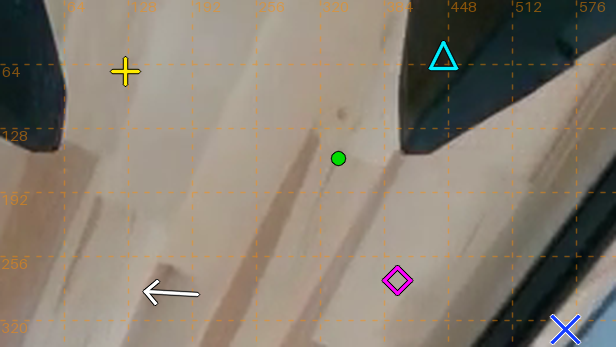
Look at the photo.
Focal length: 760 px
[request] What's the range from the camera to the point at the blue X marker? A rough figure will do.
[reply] 417 mm
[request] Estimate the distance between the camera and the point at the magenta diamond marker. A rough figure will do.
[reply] 428 mm
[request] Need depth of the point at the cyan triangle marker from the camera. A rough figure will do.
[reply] 84 mm
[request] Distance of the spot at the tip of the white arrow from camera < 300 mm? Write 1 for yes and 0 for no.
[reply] 0
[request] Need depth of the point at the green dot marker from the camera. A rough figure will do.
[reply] 405 mm
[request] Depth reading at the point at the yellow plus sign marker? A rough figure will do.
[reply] 400 mm
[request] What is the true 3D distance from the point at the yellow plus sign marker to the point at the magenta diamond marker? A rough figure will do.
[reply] 187 mm
